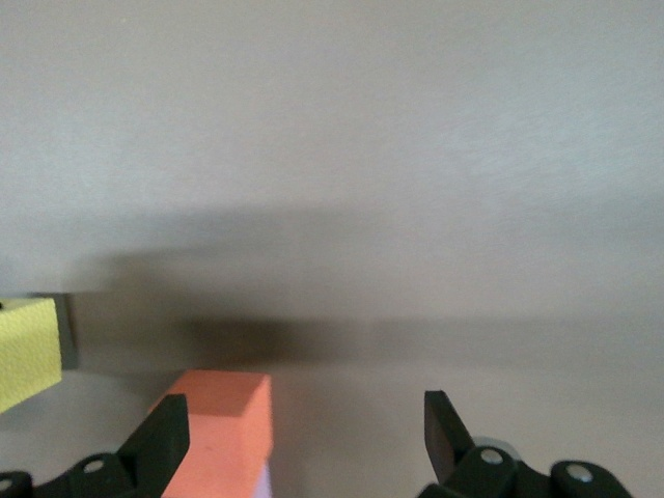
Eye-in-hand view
Q1. How far are the gripper fingertips from the orange block at [229, 405]?
A1. 110 mm

